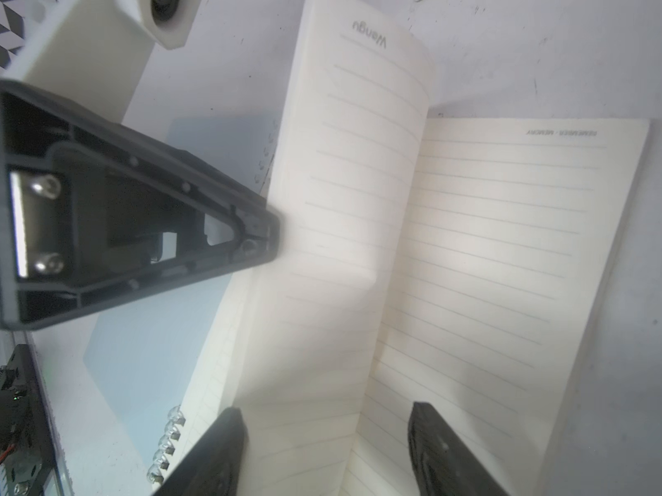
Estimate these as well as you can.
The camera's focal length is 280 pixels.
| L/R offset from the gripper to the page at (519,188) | Right by 0.09m. |
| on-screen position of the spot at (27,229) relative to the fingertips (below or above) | Above. |
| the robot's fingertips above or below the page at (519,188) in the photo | Below. |
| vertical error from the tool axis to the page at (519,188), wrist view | Up by 0.06m. |
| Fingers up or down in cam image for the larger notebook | Up. |
